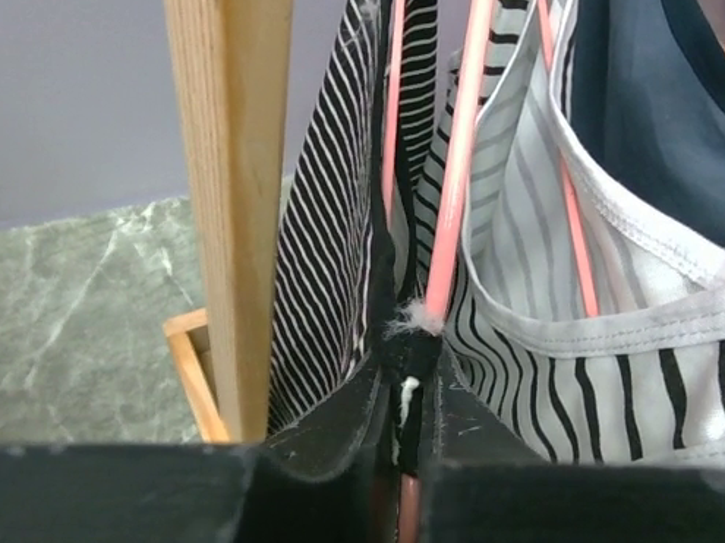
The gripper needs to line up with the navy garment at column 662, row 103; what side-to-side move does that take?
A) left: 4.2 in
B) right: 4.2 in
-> B) right: 4.2 in
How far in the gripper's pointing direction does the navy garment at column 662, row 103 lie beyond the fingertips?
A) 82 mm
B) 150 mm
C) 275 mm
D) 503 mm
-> B) 150 mm
